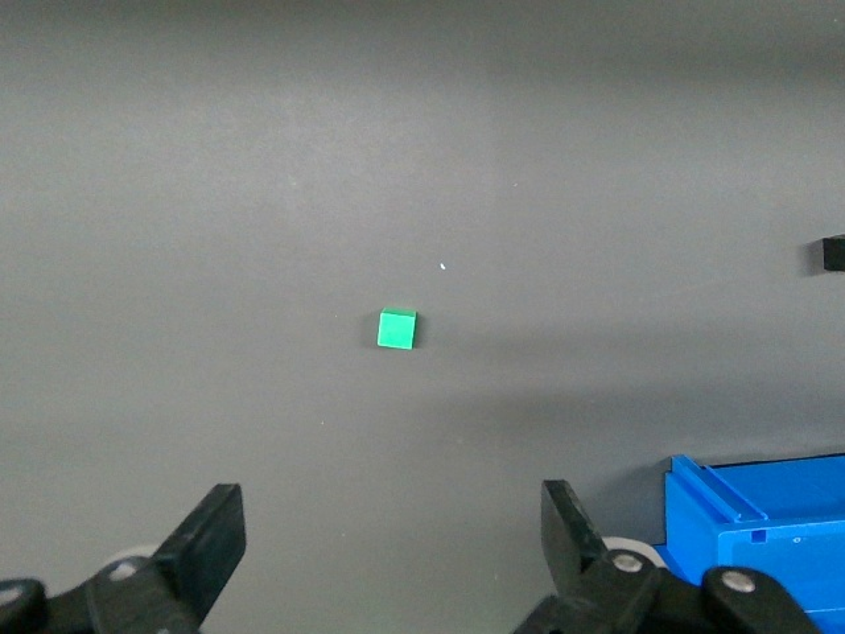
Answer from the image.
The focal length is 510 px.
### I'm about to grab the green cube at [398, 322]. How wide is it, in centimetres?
3.8 cm

